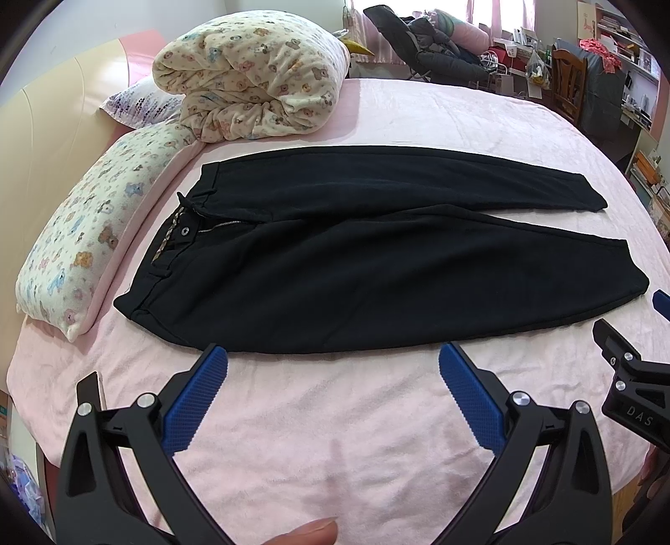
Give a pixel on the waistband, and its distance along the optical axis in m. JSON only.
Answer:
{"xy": [168, 252], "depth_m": 0.342}

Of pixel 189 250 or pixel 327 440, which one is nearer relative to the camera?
pixel 327 440

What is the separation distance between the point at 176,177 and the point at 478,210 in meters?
0.639

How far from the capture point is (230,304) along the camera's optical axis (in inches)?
10.95

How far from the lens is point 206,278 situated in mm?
295

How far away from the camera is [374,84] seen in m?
0.814

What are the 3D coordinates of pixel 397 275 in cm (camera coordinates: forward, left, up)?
(28.8, -7.3, -0.1)

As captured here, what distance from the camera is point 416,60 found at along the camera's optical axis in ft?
3.428

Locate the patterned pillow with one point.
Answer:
(88, 235)

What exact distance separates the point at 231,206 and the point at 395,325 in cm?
30.4

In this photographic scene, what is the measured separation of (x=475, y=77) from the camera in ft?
3.364

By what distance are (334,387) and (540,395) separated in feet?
0.745

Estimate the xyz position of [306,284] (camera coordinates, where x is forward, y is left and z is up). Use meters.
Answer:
(0.288, 0.030, -0.012)

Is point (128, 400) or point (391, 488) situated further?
point (128, 400)

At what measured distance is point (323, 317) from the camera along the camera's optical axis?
26.4 cm

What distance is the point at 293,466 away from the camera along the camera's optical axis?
0.182 m

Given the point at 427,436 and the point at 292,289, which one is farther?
the point at 292,289

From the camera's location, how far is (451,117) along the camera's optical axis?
23.33 inches

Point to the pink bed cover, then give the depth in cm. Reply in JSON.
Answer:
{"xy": [318, 428], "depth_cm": 20.5}

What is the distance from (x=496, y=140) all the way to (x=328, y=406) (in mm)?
705

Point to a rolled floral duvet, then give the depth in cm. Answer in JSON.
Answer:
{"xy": [256, 80], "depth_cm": 44.8}
